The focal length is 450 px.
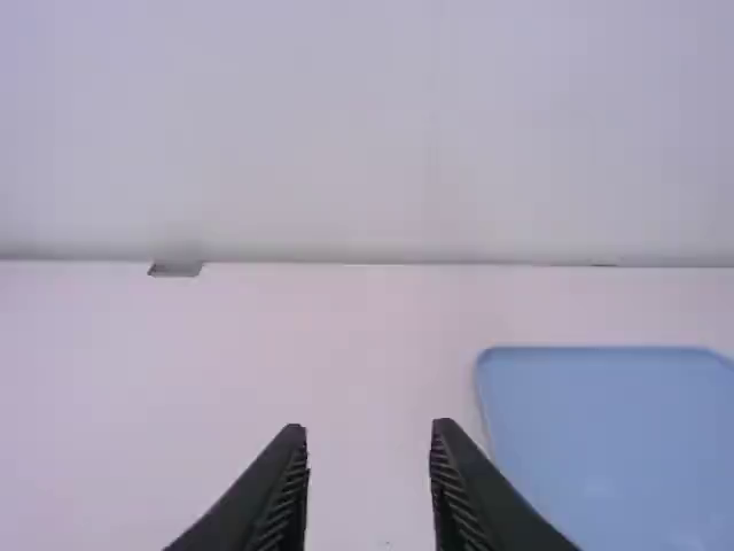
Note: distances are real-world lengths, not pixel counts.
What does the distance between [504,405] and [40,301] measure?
1.730 ft

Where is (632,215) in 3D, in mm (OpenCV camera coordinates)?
(338, -84, 572)

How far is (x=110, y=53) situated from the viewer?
18.28 inches

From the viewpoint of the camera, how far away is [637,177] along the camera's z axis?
0.54 meters

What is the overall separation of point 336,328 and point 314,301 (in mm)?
54

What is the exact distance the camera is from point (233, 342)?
0.47 metres

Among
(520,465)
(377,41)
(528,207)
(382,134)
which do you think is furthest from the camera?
(528,207)

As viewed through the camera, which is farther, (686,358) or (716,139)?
(716,139)

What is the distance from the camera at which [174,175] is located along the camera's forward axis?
542 mm

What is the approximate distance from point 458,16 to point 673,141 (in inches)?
11.53

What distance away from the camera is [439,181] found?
54.6 centimetres

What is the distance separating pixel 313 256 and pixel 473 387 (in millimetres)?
282

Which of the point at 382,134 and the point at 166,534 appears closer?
the point at 166,534

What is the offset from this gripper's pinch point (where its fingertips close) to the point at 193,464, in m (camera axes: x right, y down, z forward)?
(-0.143, 0.114, 0.269)

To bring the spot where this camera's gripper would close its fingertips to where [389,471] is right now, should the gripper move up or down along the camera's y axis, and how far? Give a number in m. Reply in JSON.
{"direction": "down", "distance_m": 0.119}

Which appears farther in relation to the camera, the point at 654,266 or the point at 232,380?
the point at 654,266

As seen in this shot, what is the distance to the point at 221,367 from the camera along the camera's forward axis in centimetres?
44.6

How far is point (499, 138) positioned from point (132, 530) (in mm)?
508

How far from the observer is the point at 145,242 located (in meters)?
0.60

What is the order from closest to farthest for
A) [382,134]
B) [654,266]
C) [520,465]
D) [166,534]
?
[166,534], [520,465], [382,134], [654,266]

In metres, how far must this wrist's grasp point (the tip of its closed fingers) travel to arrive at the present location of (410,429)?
0.32

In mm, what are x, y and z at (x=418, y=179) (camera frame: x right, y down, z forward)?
(60, -122, 544)

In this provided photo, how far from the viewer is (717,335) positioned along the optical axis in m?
0.50

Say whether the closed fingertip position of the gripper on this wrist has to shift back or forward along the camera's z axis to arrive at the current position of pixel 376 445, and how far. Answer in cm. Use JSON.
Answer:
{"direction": "forward", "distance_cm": 28.6}

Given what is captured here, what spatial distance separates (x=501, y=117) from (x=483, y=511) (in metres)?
0.51

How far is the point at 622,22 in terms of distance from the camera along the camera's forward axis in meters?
0.44

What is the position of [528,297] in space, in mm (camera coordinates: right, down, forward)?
(194, 21, 546)
